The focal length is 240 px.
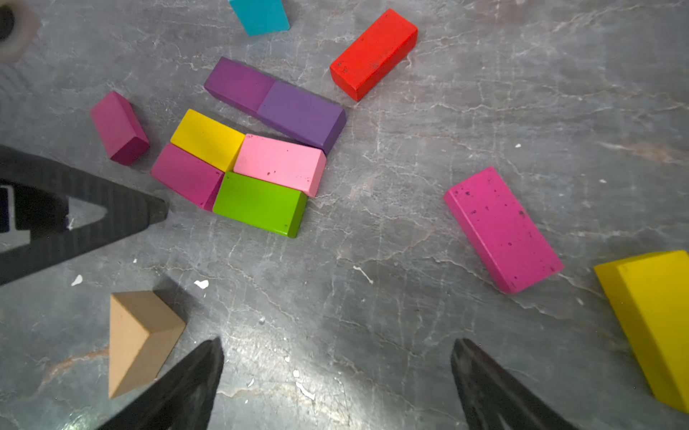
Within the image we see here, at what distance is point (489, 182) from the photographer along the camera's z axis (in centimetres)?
13.6

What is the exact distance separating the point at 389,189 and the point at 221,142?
0.128 metres

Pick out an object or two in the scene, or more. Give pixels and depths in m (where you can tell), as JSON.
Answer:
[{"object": "yellow brick", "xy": [652, 323]}, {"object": "tan wedge", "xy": [137, 339], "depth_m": 0.142}, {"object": "loose magenta brick", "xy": [501, 228], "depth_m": 0.130}]

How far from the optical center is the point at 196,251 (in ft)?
0.594

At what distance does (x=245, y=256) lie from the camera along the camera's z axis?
0.566 ft

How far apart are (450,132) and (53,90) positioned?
0.399m

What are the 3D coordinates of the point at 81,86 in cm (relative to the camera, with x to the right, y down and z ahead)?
(-26.5, -12.4, 25.0)

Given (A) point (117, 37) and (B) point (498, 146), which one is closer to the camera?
(B) point (498, 146)

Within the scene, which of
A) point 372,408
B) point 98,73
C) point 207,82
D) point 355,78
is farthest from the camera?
point 98,73

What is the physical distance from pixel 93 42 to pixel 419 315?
0.408 metres

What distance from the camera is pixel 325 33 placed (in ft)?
0.661

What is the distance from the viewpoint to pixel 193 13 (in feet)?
0.786

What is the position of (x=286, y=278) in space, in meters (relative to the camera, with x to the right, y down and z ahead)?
(-0.034, 0.041, 0.163)

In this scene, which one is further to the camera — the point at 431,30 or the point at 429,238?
the point at 431,30

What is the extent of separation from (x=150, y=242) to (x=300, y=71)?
176mm

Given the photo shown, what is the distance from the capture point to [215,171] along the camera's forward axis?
175mm

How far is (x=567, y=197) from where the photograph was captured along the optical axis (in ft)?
0.460

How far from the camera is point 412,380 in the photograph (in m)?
0.136
